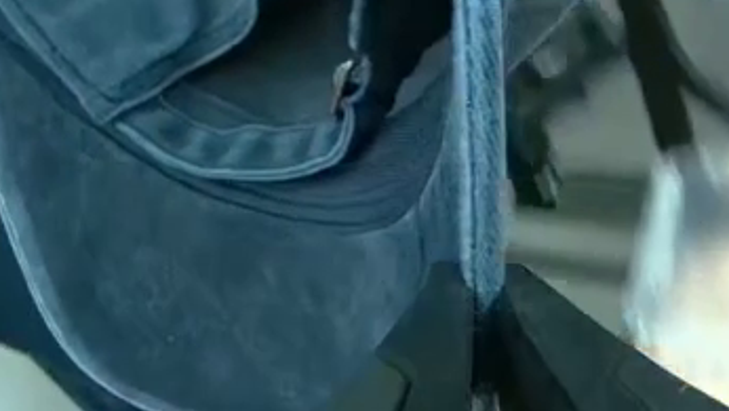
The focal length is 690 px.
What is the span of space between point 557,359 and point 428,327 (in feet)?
0.05

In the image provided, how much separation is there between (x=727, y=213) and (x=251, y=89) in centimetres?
65.3

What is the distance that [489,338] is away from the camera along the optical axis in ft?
0.31

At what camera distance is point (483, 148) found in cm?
8.9

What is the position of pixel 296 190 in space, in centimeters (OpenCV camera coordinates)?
(-1.9, -0.4, 19.7)

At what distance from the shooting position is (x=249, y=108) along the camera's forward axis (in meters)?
0.21

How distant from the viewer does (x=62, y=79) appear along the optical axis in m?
0.21

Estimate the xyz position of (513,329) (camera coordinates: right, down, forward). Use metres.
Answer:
(0.019, 0.016, 0.086)

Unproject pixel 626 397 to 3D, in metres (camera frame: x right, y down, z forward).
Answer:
(0.025, 0.018, 0.064)

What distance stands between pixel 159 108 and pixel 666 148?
26.79 inches

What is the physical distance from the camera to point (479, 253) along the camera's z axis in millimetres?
93

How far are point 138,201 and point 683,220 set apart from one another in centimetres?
65.5

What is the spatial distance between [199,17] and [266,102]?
0.03 meters

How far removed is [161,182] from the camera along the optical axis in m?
0.21

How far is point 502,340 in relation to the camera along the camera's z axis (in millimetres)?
91

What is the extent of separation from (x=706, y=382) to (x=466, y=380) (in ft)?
1.92

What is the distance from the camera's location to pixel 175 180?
213 mm

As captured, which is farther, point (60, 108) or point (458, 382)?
point (60, 108)

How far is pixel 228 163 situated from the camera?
20.3cm
